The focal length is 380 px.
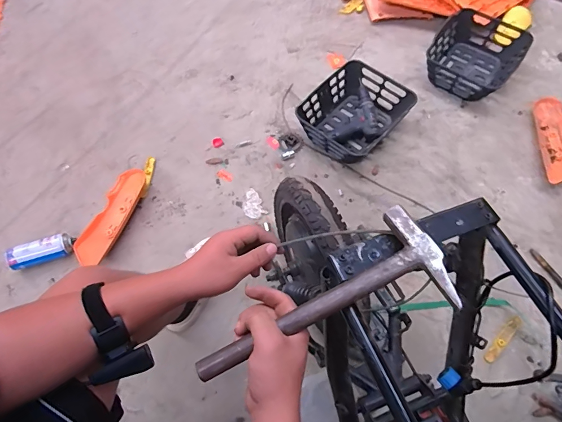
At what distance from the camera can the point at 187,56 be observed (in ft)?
4.856

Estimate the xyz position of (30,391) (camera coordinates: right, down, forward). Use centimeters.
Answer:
(-26.8, 19.3, 39.2)

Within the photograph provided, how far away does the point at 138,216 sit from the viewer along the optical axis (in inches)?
45.82

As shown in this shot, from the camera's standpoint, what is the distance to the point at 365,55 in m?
1.549

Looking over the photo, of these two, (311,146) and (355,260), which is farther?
(311,146)

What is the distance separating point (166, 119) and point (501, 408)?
1319 millimetres

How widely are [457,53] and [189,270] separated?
59.75 inches

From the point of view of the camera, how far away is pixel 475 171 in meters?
1.309

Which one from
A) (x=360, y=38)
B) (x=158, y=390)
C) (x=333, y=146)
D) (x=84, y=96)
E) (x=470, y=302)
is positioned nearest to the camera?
(x=470, y=302)

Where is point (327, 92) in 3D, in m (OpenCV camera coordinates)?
(0.159, -0.404, 1.328)

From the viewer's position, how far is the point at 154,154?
1.266 meters

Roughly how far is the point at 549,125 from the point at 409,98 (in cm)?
52.6

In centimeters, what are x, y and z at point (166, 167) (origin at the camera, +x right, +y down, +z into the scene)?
(-37.8, -14.3, 124.6)

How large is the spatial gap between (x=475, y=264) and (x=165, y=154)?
3.371 feet

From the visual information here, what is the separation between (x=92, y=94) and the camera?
1.382 meters

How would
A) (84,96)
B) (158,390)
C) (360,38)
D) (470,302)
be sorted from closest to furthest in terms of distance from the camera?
(470,302)
(158,390)
(84,96)
(360,38)

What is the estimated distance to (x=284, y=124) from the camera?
1.356 m

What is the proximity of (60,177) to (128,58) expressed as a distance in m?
0.542

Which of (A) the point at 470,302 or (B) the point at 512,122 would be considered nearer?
(A) the point at 470,302

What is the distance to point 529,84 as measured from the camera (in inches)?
58.20

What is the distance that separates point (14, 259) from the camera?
1031 millimetres

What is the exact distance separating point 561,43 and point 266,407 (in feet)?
6.229

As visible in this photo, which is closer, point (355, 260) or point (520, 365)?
point (355, 260)
